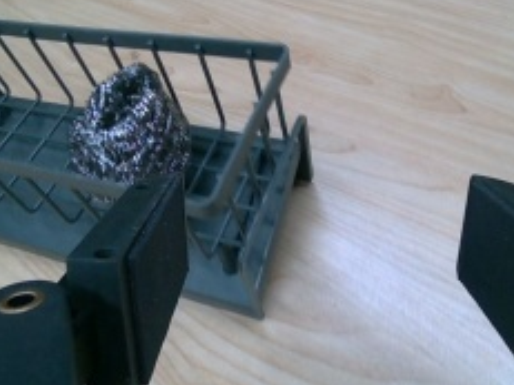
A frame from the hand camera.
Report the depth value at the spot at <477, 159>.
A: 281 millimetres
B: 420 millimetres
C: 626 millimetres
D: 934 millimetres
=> A
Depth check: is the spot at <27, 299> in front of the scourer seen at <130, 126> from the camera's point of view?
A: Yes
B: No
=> A
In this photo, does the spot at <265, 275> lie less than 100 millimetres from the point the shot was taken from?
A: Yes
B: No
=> B
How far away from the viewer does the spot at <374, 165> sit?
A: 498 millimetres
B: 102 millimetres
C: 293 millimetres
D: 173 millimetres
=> C
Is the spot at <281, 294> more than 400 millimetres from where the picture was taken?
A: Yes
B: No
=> B
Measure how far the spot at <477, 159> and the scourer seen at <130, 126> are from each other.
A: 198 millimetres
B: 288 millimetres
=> A
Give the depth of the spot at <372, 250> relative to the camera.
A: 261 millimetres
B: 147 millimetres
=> A
